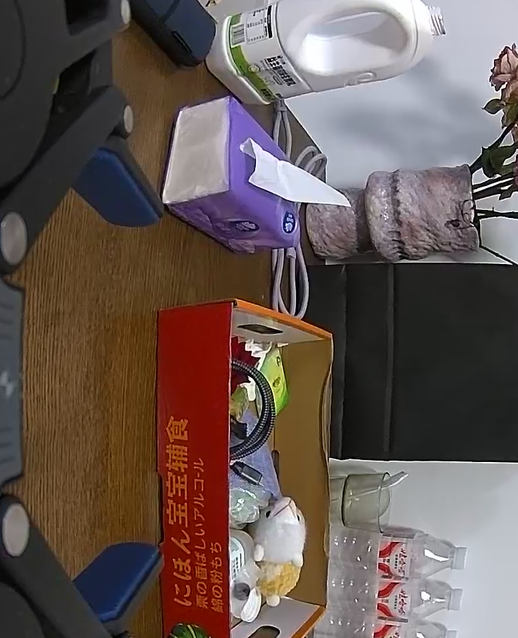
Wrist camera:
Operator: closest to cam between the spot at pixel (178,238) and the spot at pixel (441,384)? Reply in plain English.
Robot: When the spot at pixel (178,238) and the spot at pixel (441,384) are compared by distance to the camera, the closer is the spot at pixel (178,238).
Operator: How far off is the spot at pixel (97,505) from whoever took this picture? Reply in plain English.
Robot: The estimated depth of the spot at pixel (97,505) from the camera is 32.2 centimeters.
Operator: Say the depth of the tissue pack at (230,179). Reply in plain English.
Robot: From the viewpoint of this photo, the tissue pack at (230,179) is 38.3 centimeters away.
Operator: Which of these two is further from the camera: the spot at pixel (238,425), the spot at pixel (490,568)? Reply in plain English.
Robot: Between the spot at pixel (238,425) and the spot at pixel (490,568), the more distant from the lens is the spot at pixel (490,568).
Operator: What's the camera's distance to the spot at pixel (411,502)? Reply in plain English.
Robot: From the lens, the spot at pixel (411,502) is about 66.8 centimeters away.
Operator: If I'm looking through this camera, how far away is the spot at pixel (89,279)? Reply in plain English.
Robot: Seen from the camera, the spot at pixel (89,279) lies at a depth of 33.8 centimeters.
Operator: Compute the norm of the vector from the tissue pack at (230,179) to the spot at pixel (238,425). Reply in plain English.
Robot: The distance from the tissue pack at (230,179) to the spot at pixel (238,425) is 20.8 centimeters.
